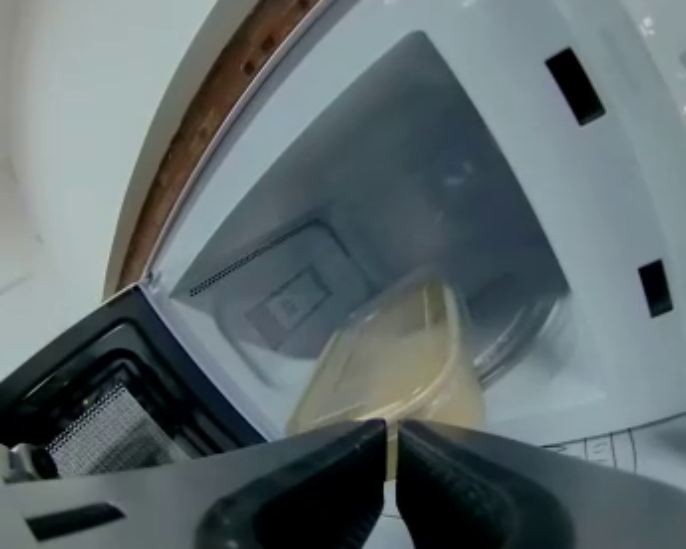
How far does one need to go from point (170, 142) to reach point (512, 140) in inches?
37.75

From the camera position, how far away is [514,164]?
87 millimetres

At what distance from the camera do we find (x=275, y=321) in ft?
1.19

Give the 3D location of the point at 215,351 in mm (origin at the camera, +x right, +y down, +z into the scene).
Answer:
(-121, 71, 273)

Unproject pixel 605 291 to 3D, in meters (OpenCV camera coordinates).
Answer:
(0.097, 0.006, 0.087)

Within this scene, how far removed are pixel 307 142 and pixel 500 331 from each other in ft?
0.58

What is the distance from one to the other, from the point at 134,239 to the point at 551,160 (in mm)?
1554

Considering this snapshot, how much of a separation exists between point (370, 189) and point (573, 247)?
0.34 meters

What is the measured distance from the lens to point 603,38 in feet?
0.17

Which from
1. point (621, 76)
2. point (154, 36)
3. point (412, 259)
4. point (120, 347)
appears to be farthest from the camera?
point (154, 36)

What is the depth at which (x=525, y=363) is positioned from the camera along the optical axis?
15.7cm

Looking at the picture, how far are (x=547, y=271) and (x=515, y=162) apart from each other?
0.18m

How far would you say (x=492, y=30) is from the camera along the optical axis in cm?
7.1

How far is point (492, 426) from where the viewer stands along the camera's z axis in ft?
0.49

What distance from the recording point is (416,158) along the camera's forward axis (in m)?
0.35

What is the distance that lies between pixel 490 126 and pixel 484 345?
0.16 meters

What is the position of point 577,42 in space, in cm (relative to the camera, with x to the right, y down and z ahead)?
(6.6, -7.0, 5.9)

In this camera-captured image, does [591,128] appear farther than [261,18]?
No

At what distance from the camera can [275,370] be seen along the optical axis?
12.68 inches

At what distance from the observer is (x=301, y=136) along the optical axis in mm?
123

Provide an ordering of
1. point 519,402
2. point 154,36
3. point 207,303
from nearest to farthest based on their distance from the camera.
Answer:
point 519,402
point 207,303
point 154,36

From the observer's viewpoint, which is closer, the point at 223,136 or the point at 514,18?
the point at 514,18

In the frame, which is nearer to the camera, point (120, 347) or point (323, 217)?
point (120, 347)
